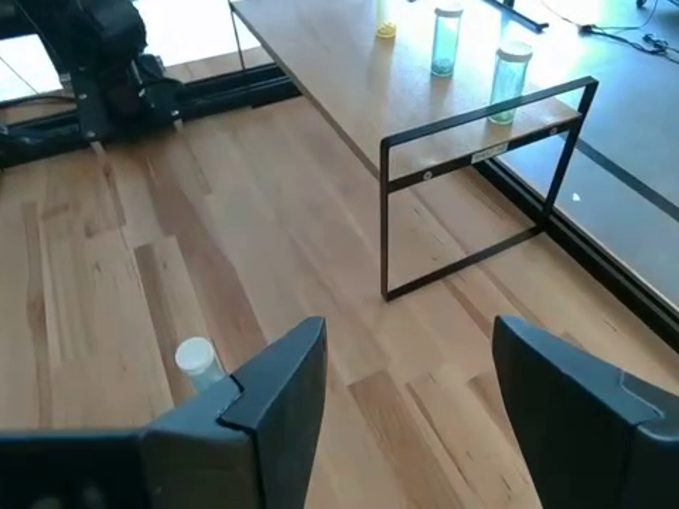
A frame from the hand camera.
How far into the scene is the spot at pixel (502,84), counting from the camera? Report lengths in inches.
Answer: Looks like 14.0 in.
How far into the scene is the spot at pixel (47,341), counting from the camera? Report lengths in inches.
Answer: Looks like 17.1 in.
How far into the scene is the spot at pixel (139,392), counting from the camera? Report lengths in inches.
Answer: Looks like 15.5 in.
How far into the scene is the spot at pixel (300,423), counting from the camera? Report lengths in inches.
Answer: Looks like 3.1 in.
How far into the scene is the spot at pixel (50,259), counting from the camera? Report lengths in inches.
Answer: Looks like 19.7 in.
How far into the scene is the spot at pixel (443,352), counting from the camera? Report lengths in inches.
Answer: Looks like 15.8 in.
